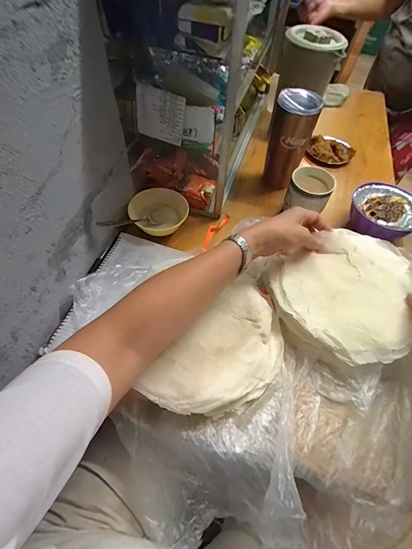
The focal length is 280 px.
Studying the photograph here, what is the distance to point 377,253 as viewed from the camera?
0.487m

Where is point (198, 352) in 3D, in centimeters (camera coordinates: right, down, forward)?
(-1.1, 11.1, 40.4)

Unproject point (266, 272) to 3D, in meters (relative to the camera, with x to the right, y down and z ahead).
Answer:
(0.109, -0.004, 0.505)

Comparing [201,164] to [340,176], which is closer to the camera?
[201,164]

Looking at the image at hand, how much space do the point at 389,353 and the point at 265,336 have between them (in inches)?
6.76

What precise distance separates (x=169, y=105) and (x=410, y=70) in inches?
37.89

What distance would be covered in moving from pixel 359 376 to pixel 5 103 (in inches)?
21.32

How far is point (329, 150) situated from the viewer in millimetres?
736

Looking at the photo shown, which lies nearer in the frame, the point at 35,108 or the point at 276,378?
the point at 35,108

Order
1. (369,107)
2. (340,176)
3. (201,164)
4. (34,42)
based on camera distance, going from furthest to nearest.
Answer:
(369,107)
(340,176)
(201,164)
(34,42)

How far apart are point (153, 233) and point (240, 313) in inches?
9.38

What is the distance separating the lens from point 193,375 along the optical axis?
38.0cm

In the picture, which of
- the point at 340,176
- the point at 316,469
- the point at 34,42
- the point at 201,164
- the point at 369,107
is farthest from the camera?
the point at 369,107

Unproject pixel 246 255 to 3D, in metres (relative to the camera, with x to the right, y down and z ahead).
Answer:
(0.059, -0.027, 0.404)

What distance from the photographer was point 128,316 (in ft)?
1.017

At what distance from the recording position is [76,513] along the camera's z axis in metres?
0.383

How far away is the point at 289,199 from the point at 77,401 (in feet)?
1.654

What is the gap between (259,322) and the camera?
0.435m

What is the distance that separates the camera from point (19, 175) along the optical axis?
307 mm

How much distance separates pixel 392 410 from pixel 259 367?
0.191 metres

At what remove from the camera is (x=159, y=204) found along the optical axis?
0.575 m

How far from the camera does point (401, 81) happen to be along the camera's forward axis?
37.40 inches

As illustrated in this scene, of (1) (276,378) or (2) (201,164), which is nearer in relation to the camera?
(1) (276,378)
